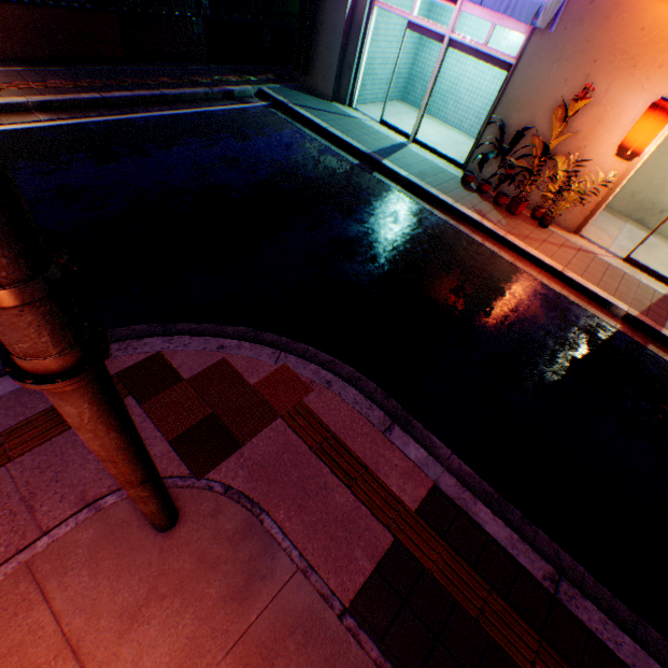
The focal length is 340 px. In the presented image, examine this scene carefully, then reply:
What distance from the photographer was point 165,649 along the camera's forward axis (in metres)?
2.44

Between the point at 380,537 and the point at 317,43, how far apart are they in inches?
495

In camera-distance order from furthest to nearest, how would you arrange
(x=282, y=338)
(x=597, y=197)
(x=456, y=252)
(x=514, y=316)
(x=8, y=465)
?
1. (x=597, y=197)
2. (x=456, y=252)
3. (x=514, y=316)
4. (x=282, y=338)
5. (x=8, y=465)

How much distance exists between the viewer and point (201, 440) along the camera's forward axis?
11.2ft

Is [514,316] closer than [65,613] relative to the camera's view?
No

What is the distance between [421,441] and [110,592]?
3190 millimetres

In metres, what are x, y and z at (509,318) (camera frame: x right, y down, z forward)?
(3.10, -0.26, 6.05)

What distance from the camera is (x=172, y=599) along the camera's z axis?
8.57ft

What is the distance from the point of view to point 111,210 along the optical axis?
5.66 m

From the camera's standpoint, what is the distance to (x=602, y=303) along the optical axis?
6820 millimetres

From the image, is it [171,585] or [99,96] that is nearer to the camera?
[171,585]

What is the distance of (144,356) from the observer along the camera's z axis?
3861 millimetres

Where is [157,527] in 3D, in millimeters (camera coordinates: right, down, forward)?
(-1422, 1565, 2784)

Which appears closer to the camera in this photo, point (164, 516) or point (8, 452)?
point (164, 516)

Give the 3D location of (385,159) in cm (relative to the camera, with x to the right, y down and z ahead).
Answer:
(133, -447, 886)

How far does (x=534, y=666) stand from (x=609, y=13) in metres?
9.96

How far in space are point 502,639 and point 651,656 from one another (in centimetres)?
165

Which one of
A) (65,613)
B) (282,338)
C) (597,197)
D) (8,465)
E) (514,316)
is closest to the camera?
(65,613)

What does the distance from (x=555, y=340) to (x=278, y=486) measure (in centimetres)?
529

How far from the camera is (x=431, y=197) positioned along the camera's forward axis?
8.20 metres

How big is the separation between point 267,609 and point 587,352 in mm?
6160

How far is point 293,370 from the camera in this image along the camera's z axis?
4.15 metres

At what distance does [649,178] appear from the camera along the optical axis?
916 centimetres
